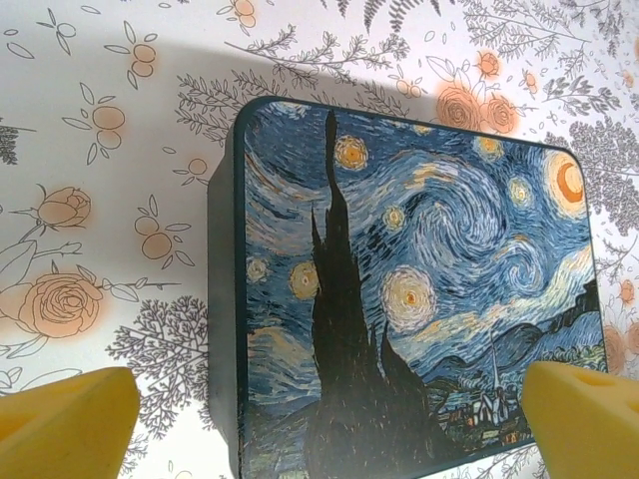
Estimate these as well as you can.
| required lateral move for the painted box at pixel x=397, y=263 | right |
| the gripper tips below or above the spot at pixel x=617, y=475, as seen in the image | above |
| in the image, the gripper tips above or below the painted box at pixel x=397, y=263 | below |
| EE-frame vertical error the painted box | up: 0.4 centimeters |
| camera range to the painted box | 13.8 centimeters |
